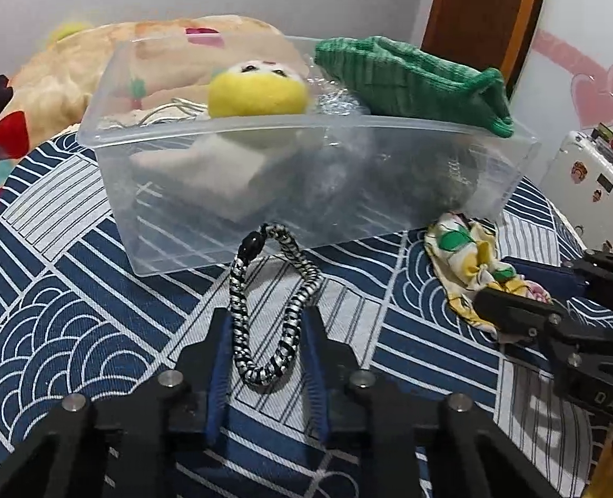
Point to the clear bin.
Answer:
[310,191]

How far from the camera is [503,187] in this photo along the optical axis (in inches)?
7.79

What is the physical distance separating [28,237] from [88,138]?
102 millimetres

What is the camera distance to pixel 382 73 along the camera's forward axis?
0.149 m

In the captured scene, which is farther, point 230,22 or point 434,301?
point 230,22

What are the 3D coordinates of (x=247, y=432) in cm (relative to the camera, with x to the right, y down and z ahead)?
(-1.9, 6.6, 10.1)

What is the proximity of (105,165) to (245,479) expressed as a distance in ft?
0.373

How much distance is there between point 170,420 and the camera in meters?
0.066

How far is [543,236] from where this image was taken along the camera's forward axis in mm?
223

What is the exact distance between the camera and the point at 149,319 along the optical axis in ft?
0.391

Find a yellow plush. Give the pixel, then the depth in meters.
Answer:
(257, 93), 0.123 meters

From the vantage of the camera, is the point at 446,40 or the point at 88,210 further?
the point at 446,40

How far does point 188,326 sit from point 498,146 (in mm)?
187

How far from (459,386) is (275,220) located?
11.3cm

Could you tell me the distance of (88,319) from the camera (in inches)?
4.33

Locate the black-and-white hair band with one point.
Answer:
(268, 301)

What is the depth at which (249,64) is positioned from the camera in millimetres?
132

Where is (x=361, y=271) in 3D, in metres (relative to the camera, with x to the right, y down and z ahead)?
(0.027, 0.011, 0.160)

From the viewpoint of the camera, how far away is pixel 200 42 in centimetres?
19.0
